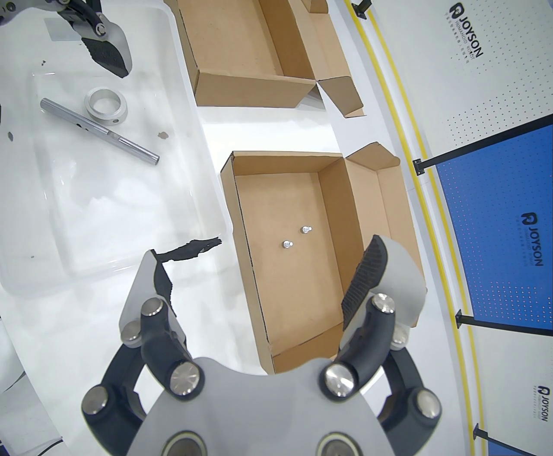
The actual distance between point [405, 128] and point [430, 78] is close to 0.41 m.
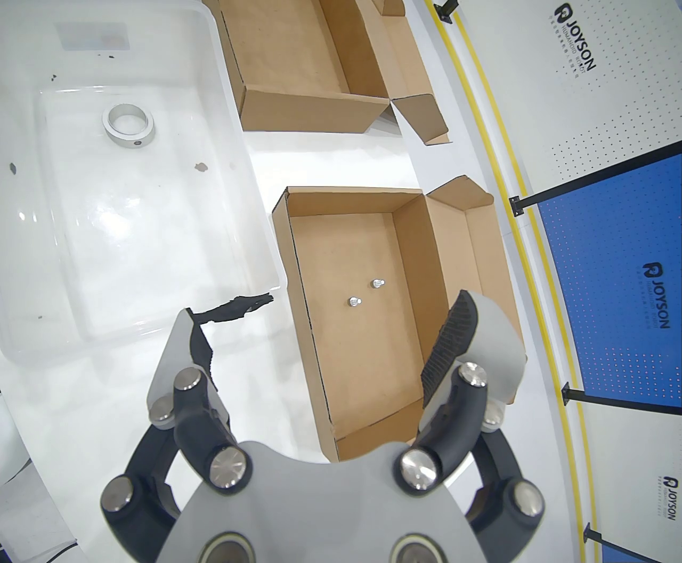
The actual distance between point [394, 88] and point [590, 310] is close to 2.14 m.
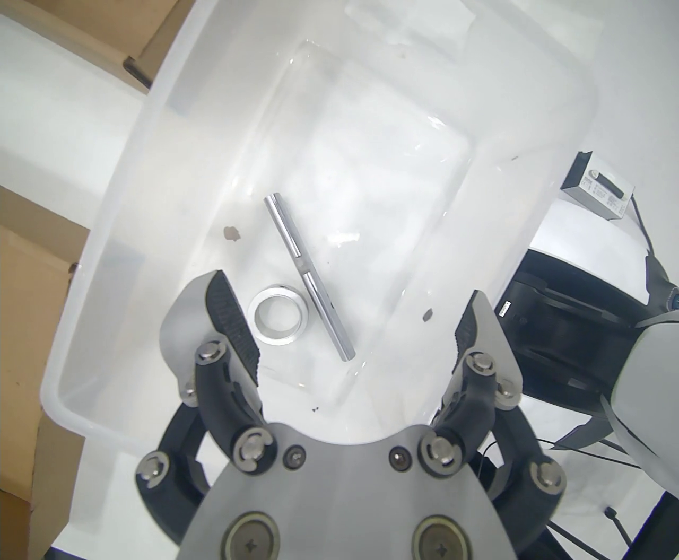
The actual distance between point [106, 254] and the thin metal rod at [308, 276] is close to 0.13 m.
